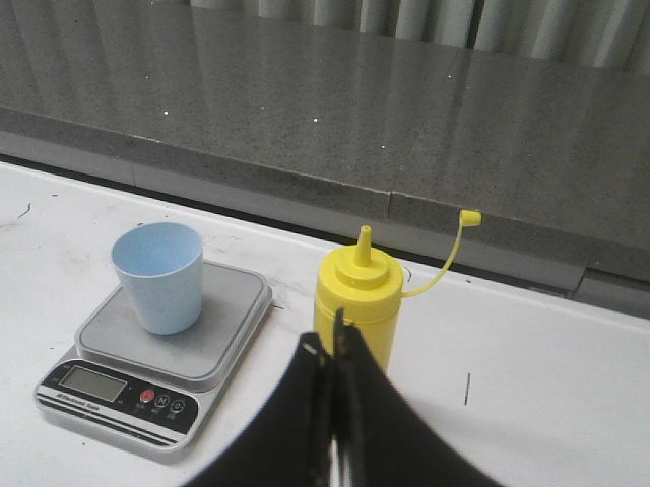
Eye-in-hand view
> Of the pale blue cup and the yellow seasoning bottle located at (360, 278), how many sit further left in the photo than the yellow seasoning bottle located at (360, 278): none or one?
one
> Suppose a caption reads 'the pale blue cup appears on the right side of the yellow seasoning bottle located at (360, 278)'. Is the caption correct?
no
